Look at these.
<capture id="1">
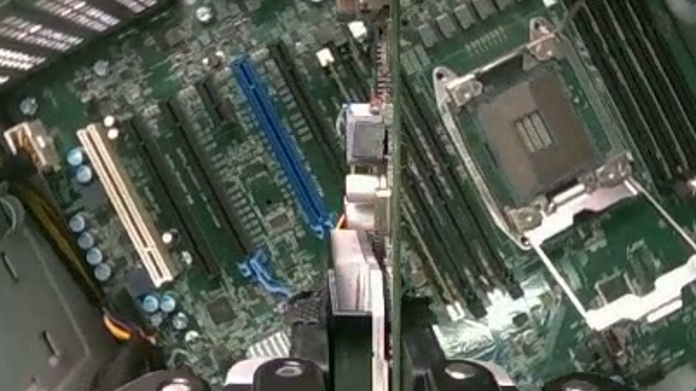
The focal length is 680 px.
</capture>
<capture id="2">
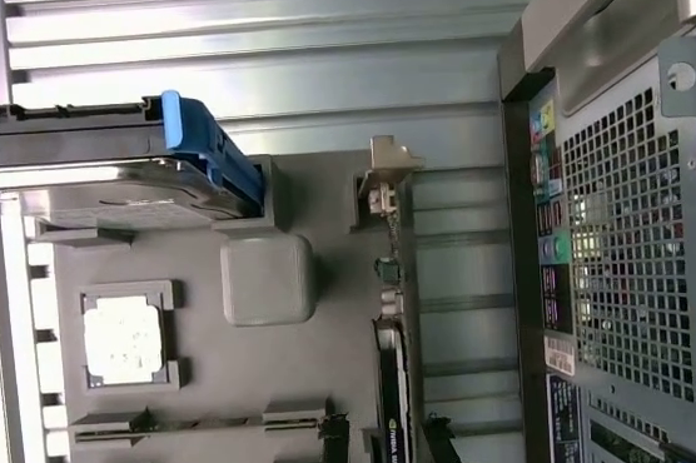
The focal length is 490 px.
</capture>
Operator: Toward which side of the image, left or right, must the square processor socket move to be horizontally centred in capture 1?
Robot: left
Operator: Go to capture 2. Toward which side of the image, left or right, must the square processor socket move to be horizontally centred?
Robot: right
